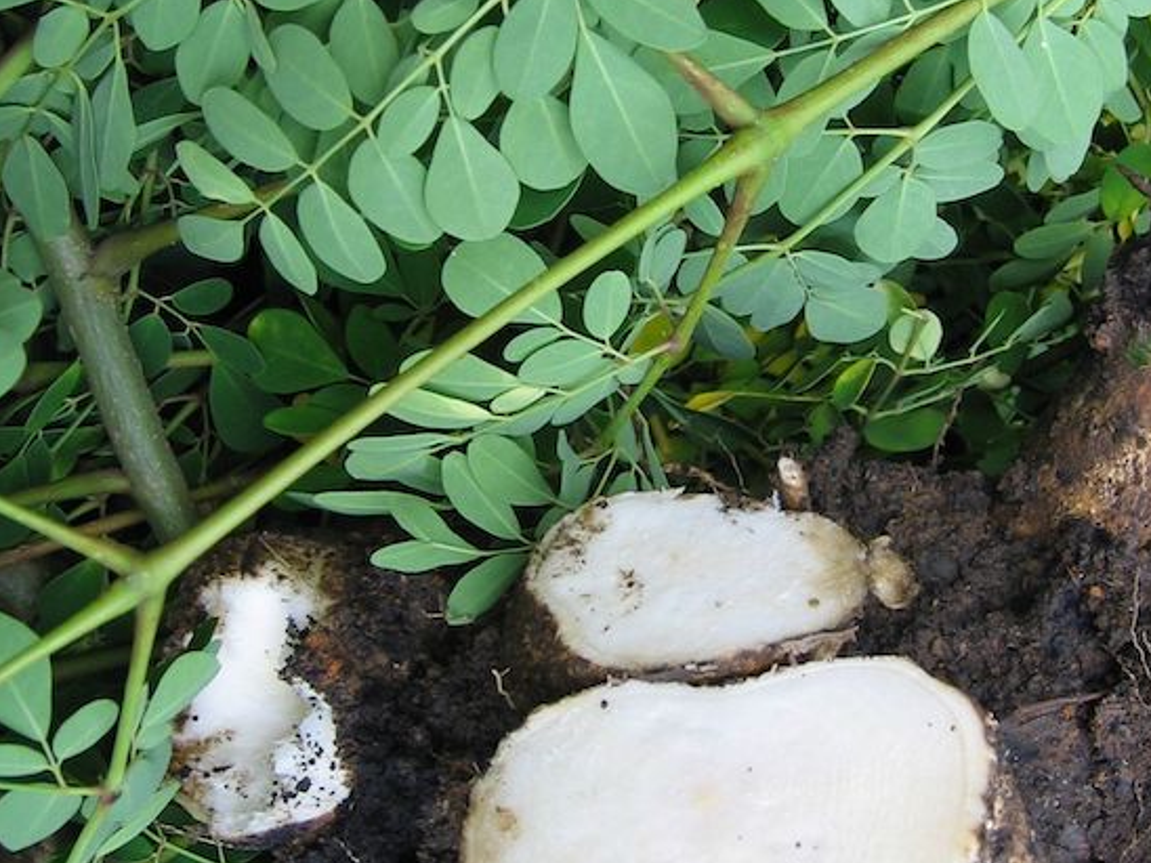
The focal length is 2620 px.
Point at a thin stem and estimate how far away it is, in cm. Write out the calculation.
Position in the image: (118, 383)
Endpoints: (59, 236), (177, 534)
Apparent span = √((177 - 59)² + (534 - 236)²) = 321 px
Real span ≈ 5.5 cm
Depth = focal length · real span / apparent span = 2620 · 5.5 / 321 = 44.9 cm
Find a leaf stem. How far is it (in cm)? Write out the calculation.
Position in the image: (696, 301)
Endpoints: (605, 446), (763, 171)
Apparent span = √((763 - 605)² + (446 - 171)²) = 317 px
Real span ≈ 5.2 cm
Depth = focal length · real span / apparent span = 2620 · 5.2 / 317 = 43.0 cm
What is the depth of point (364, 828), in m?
0.453
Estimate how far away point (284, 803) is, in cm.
45.0
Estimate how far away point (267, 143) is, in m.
0.408
